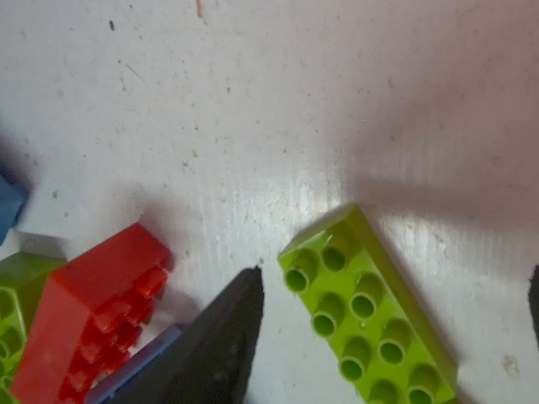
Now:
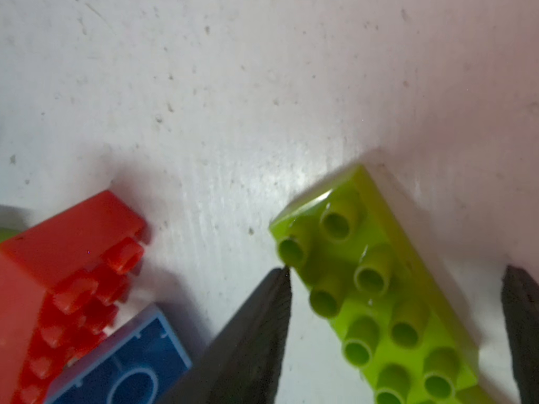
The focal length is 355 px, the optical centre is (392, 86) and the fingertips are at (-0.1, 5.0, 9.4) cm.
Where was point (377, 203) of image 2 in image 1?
[369, 238]
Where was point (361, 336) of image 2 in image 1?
[355, 354]
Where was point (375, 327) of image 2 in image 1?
[367, 347]
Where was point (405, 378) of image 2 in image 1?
[393, 391]
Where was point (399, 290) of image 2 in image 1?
[386, 314]
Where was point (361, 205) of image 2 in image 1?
[355, 240]
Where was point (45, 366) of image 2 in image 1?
[81, 380]
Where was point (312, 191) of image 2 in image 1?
[314, 227]
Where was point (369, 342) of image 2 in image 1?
[362, 359]
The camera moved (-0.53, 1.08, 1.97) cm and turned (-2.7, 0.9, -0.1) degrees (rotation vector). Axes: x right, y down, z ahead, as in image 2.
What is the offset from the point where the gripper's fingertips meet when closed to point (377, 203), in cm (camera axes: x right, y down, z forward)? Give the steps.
Match in image 1: (369, 238)
Lens distortion: small, but non-square pixels can throw off triangulation
Depth ≈ 9.7 cm
Right of the camera ≈ -0.4 cm
Down from the camera ≈ 3.0 cm
From the fingertips = (right, down, depth) − fingertips = (-0.4, 3.0, 9.7) − (-0.1, 5.0, 9.4) = (-0.3, -2.0, 0.3) cm
Would the fingertips close on that exact spot? maybe
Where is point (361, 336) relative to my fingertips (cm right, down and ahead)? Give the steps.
Match in image 1: (355, 354)
Lens distortion: small
With the camera's turn undone = (355, 354) rotated by (2.7, -0.9, 0.1) degrees = (350, 329)
Parallax in x = 350 − 361 = -11 px
Pixels from centre = 350 − 392 = -42 px
Depth = (focal length × move right − pixels from centre × move ahead) ÷ parallax = (355 × (-0.53) − (-42) × 1.97) ÷ (-11) = (-188.15 − (-82.74)) ÷ (-11) = -105.41 ÷ (-11) = 9.6 cm
Right of the camera ≈ -0.8 cm
Down from the camera ≈ 6.3 cm
From the fingertips = (right, down, depth) − fingertips = (-0.8, 6.3, 9.6) − (-0.1, 5.0, 9.4) = (-0.7, 1.3, 0.2) cm
Would the fingertips close on that exact spot? maybe
